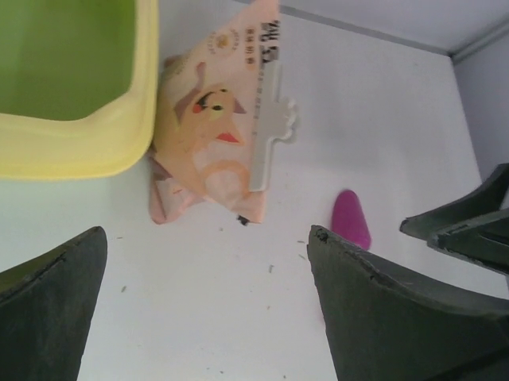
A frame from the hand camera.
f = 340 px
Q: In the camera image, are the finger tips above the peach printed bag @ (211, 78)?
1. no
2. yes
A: 1
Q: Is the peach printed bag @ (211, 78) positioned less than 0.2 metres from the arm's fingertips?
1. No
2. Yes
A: 1
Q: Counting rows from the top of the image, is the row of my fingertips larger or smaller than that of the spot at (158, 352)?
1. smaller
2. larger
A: 1
